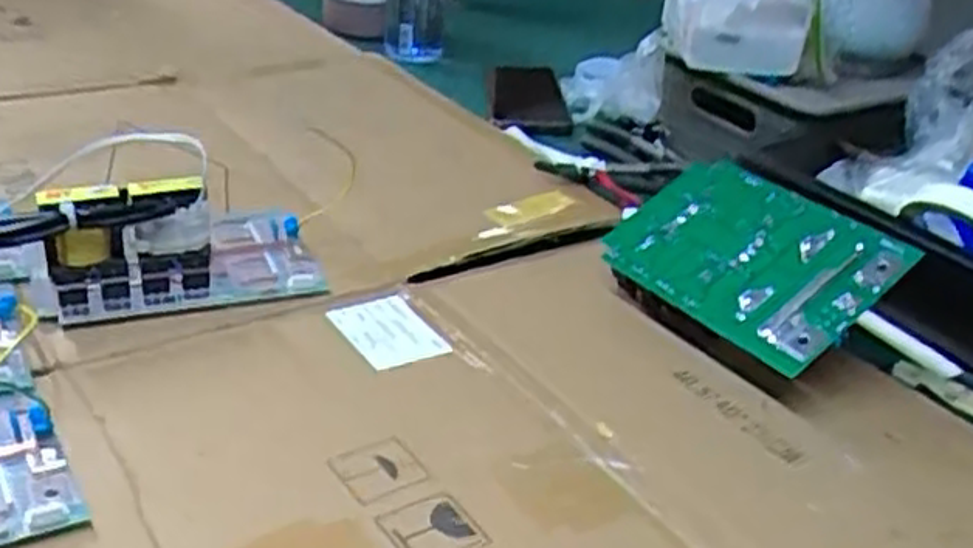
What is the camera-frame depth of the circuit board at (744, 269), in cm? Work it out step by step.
Edges: (603, 241), (923, 255)
Real size parallel to the image plane ≈ 19.8 cm
Size in the image = √((923 - 603)² + (255 - 241)²) = 320 px
Focal length ≈ 1020 px
Depth = focal length × real size / size in the image = 1020 × 19.8 / 320 = 63.1 cm
